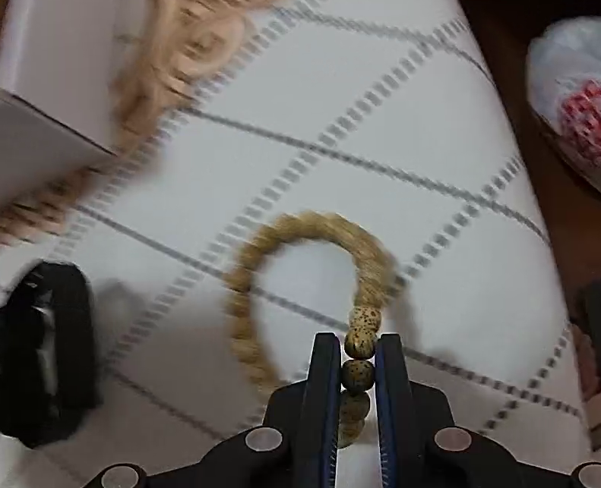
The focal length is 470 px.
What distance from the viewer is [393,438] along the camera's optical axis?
0.260ft

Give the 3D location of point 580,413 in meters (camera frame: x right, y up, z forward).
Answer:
(0.097, -0.062, 0.137)

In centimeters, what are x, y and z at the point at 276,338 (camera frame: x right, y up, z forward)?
(-0.9, -3.4, 16.7)

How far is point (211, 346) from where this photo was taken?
0.568 ft

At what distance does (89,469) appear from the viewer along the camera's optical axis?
0.591 feet

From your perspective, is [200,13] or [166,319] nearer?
[166,319]

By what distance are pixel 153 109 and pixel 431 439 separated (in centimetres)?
18.2

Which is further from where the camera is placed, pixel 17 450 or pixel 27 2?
pixel 17 450

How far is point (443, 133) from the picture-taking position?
163 millimetres

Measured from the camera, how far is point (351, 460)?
0.499ft

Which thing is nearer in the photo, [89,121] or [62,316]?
[62,316]

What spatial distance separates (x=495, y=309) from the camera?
14.8 cm

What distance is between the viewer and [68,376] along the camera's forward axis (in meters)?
0.153

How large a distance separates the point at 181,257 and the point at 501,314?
122mm

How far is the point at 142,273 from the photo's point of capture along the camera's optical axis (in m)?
0.187

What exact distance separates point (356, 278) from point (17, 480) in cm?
20.7

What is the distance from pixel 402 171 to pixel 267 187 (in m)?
0.051

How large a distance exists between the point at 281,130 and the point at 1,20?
20.9cm

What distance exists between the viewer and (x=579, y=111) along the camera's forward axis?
416 millimetres

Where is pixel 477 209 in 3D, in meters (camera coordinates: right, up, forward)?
(0.061, 0.012, 0.155)

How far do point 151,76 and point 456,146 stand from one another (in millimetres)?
142
